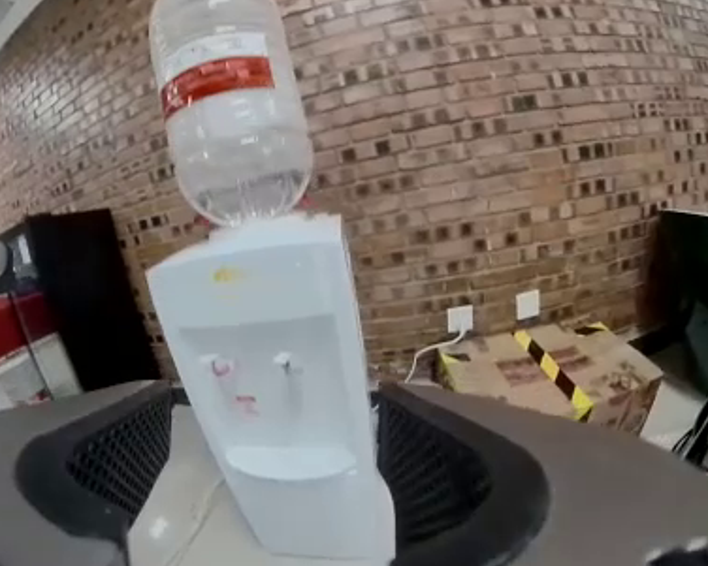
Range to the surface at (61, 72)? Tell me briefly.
65.3 cm or so.

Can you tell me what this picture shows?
A white water cooler with a large clear bottle on top stands in front of a brick wall, with a taped cardboard box to its right and dark gripper parts in the foreground.

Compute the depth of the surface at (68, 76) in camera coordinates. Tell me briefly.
About 66.7 cm from the camera.

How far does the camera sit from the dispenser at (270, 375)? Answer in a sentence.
It's roughly 42.6 cm from the lens.

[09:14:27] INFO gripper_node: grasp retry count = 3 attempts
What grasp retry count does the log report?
3 attempts

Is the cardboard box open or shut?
Shut

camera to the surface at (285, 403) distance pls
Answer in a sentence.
It's 45.3 cm away.

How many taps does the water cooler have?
Two

